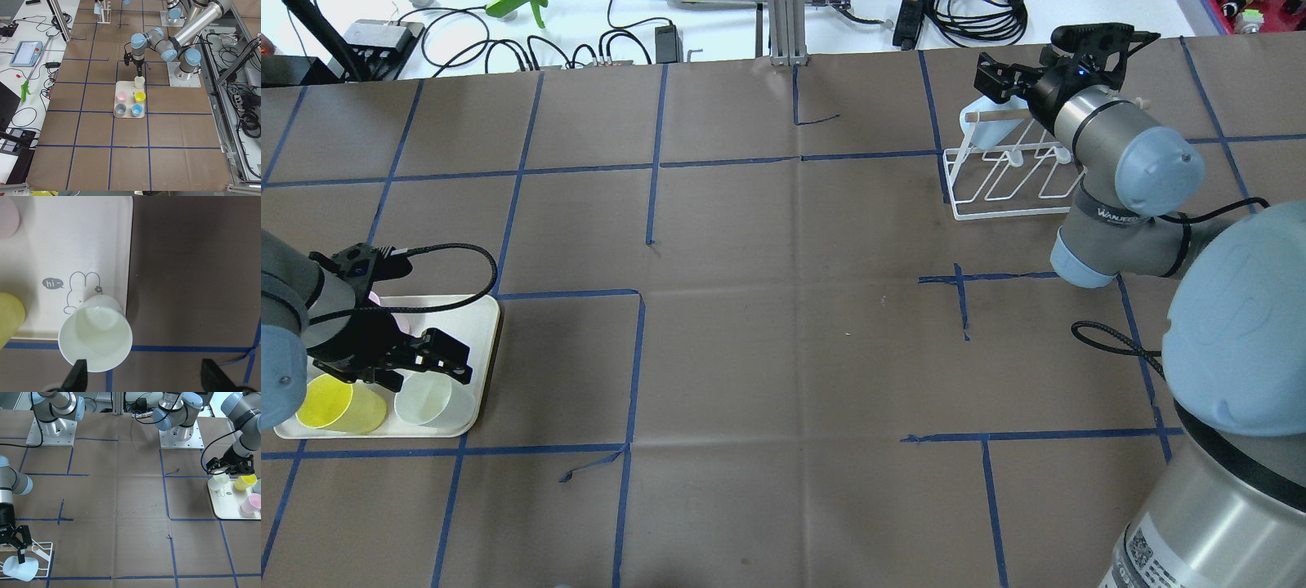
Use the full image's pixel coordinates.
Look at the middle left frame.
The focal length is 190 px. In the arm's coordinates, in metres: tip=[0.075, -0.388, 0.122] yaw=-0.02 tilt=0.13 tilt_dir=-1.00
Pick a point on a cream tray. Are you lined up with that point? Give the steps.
Cream tray: at (82, 245)
Where the gripper would land: (134, 314)
Offset right in the picture ≈ -0.068 m
Offset up in the picture ≈ 0.103 m
Picture right, in the arm's axes = (cos(yaw), sin(yaw)) = (cos(-0.02), sin(-0.02)) = (1.000, -0.020)
Picture up, in the arm's axes = (-sin(yaw), cos(yaw)) = (0.020, 1.000)
Move = offset right × picture right + offset up × picture up = -0.068 × (1.000, -0.020) + 0.103 × (0.020, 1.000) = (-0.066, 0.104) m
Target = tip + move = (0.075, -0.388) + (-0.066, 0.104) = (0.009, -0.284) m
Length of the move = √((-0.066)² + 0.104²) = 0.123 m
Lined up (within 0.02 m)? 0.123 ≥ 0.02, so no
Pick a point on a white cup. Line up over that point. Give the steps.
White cup: at (96, 340)
Where the gripper would land: (134, 314)
Offset right in the picture ≈ -0.056 m
Offset up in the picture ≈ -0.025 m
Picture right, in the arm's axes = (cos(yaw), sin(yaw)) = (cos(-0.02), sin(-0.02)) = (1.000, -0.020)
Picture up, in the arm's axes = (-sin(yaw), cos(yaw)) = (0.020, 1.000)
Move = offset right × picture right + offset up × picture up = -0.056 × (1.000, -0.020) + (-0.025) × (0.020, 1.000) = (-0.057, -0.024) m
Target = tip + move = (0.075, -0.388) + (-0.057, -0.024) = (0.018, -0.412) m
Length of the move = √((-0.057)² + (-0.024)²) = 0.062 m
Lined up already (within 0.02 m)? 0.062 ≥ 0.02, so no
